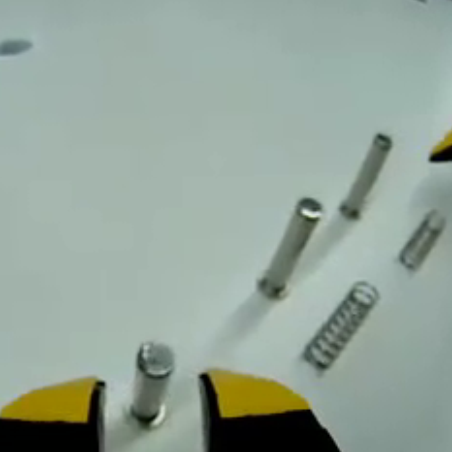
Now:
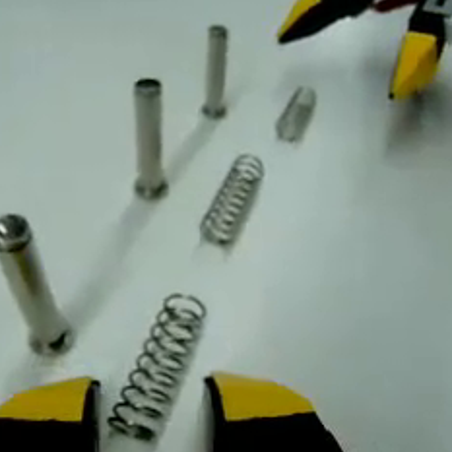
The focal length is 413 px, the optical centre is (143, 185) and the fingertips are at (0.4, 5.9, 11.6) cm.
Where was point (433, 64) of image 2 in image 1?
out of view
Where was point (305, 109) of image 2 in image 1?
[432, 234]
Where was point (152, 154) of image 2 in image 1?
[289, 257]
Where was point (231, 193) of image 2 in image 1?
[342, 321]
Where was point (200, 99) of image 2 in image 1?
[342, 195]
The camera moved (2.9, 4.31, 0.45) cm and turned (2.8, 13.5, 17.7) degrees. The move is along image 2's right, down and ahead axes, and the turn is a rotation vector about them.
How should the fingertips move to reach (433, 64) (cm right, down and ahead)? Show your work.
In image 1: out of view, so can't triangulate
Estimated depth ≈ 19.7 cm
Right of the camera ≈ 17.5 cm
Down from the camera ≈ -7.3 cm
From the fingertips = (right, down, depth) − fingertips = (17.5, -7.3, 19.7) − (0.4, 5.9, 11.6) = (17.1, -13.2, 8.1) cm
Between the fingers? no
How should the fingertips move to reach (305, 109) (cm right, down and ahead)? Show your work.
In image 1: (432, 234)
Lens distortion: noticeable, but triangulation still works here
With the camera's turn undone = (432, 234) rotated by (-2.8, -13.5, -17.7) degrees = (311, 181)
Disparity in y = 181 − 109 = 72 px
Pixels from centre = 181 − 185 = -4 px
Depth = (focal length × move down − pixels from centre × move ahead) / disparity = (413 × 4.31 − (-4) × 0.45) / 72 = (1780.03 − (-1.8)) / 72 = 1781.83 / 72 = 24.7 cm
Right of the camera ≈ 10.3 cm
Down from the camera ≈ -4.9 cm
From the fingertips = (right, down, depth) − fingertips = (10.3, -4.9, 24.7) − (0.4, 5.9, 11.6) = (9.9, -10.8, 13.1) cm
Between the fingers? no
